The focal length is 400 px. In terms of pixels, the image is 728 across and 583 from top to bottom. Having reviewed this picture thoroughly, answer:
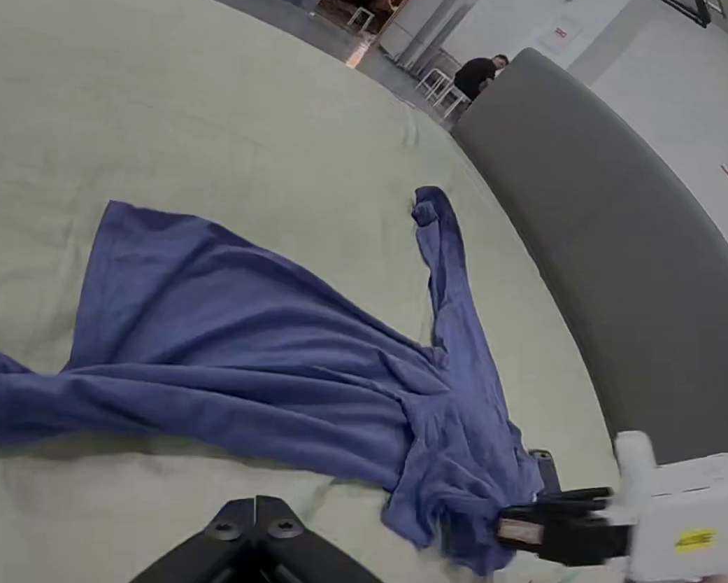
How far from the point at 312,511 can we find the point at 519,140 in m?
1.361

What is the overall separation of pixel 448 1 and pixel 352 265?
22.268 feet

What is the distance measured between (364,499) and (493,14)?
8.646 m

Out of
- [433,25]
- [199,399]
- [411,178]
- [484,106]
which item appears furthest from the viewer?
[433,25]

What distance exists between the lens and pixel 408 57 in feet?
19.621

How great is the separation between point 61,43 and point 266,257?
1.589 ft

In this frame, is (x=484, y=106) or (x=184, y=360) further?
(x=484, y=106)

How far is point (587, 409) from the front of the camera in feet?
2.672

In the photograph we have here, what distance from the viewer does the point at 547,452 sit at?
0.555 metres

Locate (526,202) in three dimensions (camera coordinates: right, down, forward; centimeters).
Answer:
(53.1, -28.2, 122.2)

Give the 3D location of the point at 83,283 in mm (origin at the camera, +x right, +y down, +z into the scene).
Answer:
(-203, -9, 241)

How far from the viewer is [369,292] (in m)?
0.475

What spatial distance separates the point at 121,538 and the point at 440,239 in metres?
0.620

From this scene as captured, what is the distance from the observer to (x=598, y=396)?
35.96 inches

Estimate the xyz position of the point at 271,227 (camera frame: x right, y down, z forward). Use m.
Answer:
(-0.100, -0.072, 0.429)

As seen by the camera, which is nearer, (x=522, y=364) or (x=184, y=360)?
(x=184, y=360)

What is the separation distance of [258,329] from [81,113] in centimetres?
32.5

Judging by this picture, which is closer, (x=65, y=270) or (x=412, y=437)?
(x=65, y=270)

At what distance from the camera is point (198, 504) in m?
0.211

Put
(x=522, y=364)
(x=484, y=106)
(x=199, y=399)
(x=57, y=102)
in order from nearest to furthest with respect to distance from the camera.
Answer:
(x=199, y=399), (x=57, y=102), (x=522, y=364), (x=484, y=106)

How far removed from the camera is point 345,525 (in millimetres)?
276

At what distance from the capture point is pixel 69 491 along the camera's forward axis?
16.2cm

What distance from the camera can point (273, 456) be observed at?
26.1 centimetres
